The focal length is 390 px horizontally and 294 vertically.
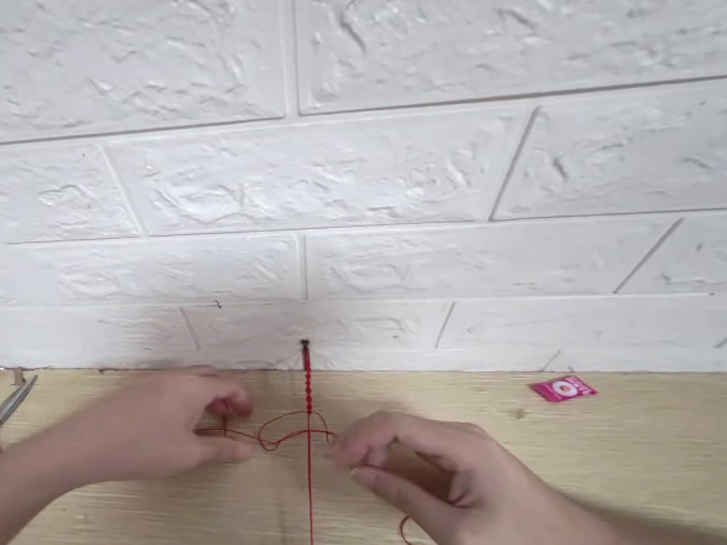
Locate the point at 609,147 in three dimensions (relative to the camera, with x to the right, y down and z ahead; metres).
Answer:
(0.107, -0.075, 0.228)

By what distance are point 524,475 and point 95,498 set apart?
277 mm

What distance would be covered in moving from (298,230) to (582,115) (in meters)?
0.14

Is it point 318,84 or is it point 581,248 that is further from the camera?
point 581,248

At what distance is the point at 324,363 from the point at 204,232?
200 mm

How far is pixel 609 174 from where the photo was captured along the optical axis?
24.0 cm

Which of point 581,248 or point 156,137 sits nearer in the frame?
point 156,137

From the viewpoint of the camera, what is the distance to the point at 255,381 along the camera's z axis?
33.4 centimetres

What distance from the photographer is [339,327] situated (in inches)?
12.15

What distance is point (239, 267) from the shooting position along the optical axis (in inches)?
9.84

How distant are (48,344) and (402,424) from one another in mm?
316

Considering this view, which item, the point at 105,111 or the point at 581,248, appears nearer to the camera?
the point at 105,111

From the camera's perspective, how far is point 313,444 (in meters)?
0.28

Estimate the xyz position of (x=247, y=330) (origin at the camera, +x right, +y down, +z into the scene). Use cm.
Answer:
(-9.2, 6.1, 30.0)

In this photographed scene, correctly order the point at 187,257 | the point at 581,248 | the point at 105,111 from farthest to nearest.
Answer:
the point at 581,248 > the point at 187,257 > the point at 105,111

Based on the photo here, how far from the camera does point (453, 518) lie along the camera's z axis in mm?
200

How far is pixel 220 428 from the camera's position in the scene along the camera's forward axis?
0.28 meters

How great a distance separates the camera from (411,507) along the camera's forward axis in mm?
209

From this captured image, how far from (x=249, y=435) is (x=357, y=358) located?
126mm

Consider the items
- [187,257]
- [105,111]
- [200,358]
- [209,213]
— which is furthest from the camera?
[200,358]

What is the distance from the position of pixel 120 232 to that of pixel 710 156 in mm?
304

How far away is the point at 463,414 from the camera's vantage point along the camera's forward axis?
33.5 centimetres

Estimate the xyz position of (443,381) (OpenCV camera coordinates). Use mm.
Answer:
(67, 127, 361)
